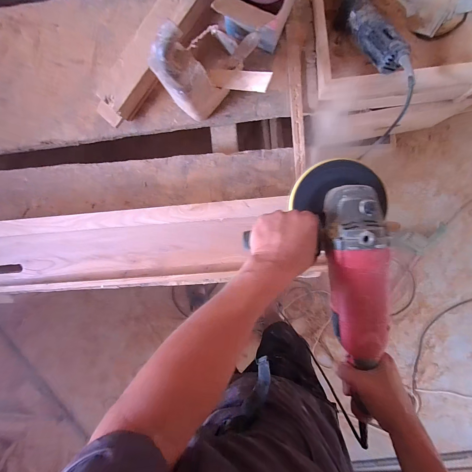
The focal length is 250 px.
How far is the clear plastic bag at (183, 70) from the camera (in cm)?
44.4
